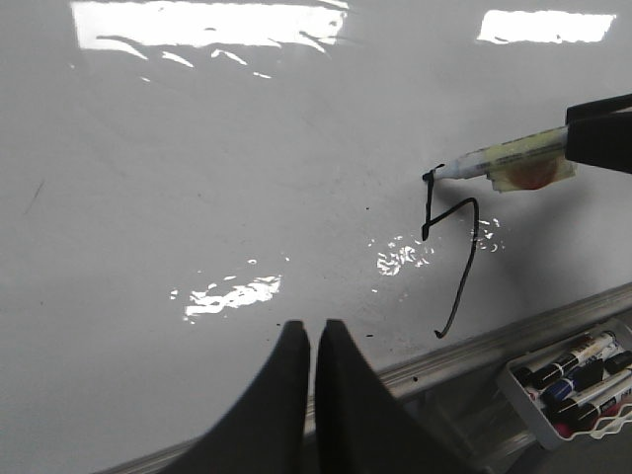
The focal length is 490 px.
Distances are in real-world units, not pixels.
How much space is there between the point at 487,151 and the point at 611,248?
0.167 meters

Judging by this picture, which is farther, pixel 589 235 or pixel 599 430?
pixel 599 430

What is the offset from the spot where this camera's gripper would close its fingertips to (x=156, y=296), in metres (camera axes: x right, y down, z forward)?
(-0.073, 0.003, 0.107)

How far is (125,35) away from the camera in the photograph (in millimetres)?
227

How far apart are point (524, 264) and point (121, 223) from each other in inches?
10.02

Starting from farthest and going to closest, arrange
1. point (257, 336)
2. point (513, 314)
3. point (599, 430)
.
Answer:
point (599, 430), point (513, 314), point (257, 336)

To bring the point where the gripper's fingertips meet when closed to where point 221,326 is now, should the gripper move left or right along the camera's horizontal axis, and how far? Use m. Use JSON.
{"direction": "left", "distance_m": 0.045}

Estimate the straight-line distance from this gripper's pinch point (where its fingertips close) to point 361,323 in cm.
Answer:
15.6

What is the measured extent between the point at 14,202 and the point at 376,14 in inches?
8.44

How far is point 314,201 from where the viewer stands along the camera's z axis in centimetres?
26.2

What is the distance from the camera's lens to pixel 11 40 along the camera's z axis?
0.207 meters

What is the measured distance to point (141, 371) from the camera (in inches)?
8.61

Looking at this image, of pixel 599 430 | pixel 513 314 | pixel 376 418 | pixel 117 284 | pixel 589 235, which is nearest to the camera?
pixel 376 418

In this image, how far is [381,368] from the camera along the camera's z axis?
0.892 ft

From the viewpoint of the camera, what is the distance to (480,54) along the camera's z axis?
323 mm

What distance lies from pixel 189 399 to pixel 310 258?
0.089 m

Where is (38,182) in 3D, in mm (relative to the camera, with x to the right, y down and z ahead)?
(-117, -15, 207)

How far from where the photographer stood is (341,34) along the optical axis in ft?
0.910

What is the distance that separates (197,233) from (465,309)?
0.172m

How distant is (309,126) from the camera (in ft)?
0.867

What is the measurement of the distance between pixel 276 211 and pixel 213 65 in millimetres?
79

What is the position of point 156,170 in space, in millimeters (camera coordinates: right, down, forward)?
(-75, -22, 228)

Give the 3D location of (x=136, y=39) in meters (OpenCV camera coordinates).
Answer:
(-0.084, -0.083, 0.229)

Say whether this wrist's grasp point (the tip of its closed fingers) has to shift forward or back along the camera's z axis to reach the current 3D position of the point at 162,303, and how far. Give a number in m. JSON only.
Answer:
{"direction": "forward", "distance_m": 0.108}

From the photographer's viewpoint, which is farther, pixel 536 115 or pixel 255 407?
pixel 536 115

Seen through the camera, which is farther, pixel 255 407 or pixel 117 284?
pixel 117 284

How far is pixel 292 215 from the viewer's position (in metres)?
0.256
